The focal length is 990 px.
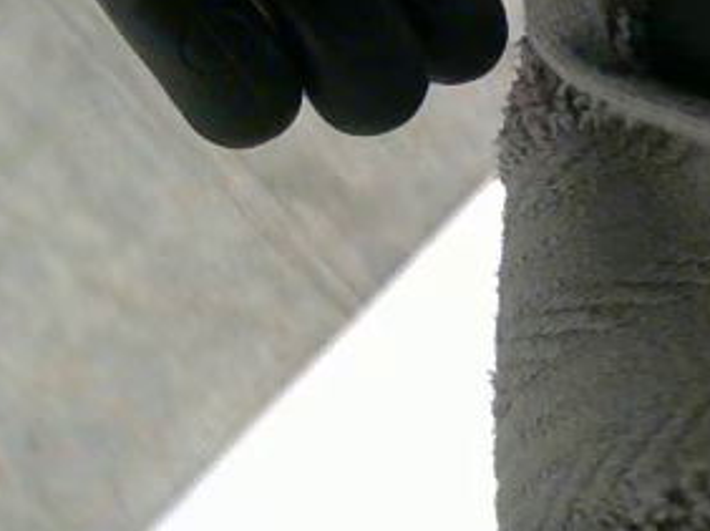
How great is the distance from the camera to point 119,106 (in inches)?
25.73

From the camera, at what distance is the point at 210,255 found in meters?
0.69

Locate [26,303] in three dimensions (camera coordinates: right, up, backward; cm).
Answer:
(-20.4, -2.1, -65.9)

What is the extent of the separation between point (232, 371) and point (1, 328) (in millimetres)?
151

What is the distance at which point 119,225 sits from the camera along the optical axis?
2.193ft

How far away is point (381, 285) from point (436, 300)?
68 mm

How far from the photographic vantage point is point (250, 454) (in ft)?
2.30

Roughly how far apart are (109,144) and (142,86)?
4.3cm

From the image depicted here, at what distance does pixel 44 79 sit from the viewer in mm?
636

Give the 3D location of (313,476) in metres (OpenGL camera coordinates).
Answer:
(-0.023, -0.127, -0.632)

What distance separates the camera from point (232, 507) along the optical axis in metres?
0.67

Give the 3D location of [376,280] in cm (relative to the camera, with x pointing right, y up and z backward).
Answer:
(1.7, -1.0, -73.8)

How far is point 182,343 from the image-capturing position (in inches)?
27.47

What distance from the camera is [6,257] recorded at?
650 millimetres

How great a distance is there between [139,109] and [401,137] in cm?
18.5

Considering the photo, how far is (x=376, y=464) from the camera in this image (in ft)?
1.96
